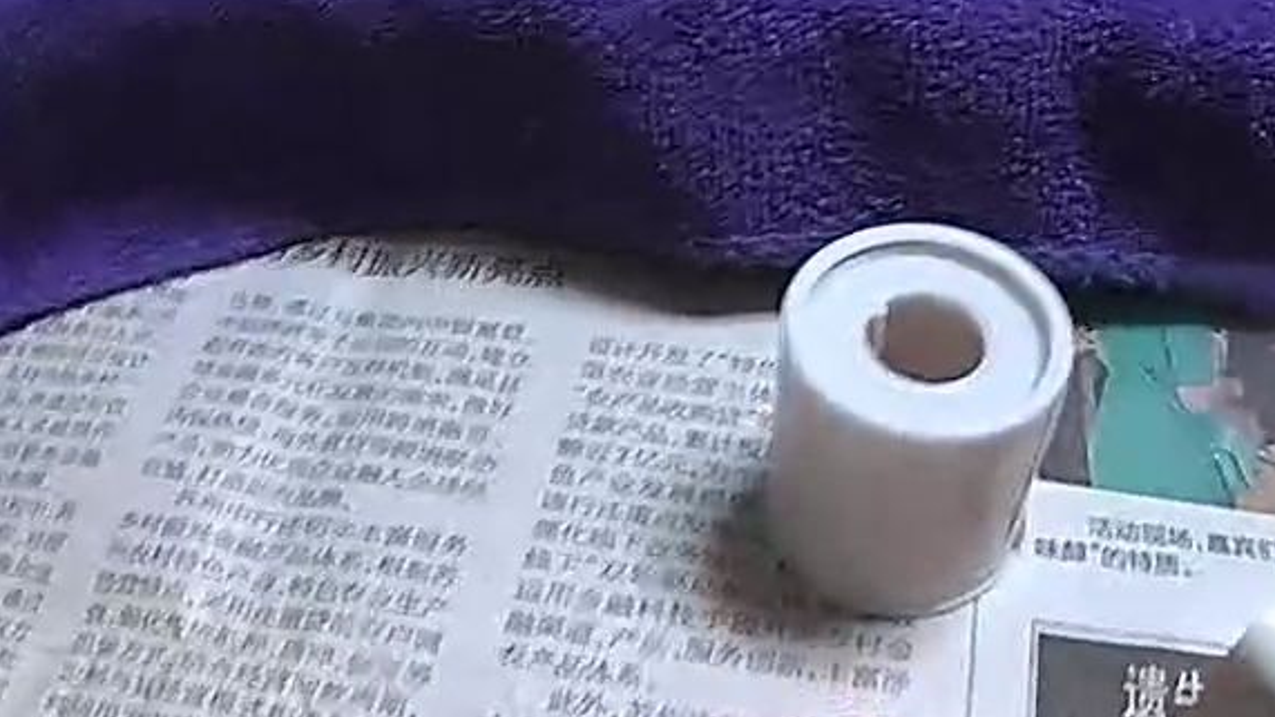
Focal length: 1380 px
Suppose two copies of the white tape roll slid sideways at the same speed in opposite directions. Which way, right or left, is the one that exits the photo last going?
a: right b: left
b: left

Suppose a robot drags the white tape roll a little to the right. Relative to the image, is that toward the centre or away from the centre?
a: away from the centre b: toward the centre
a: away from the centre

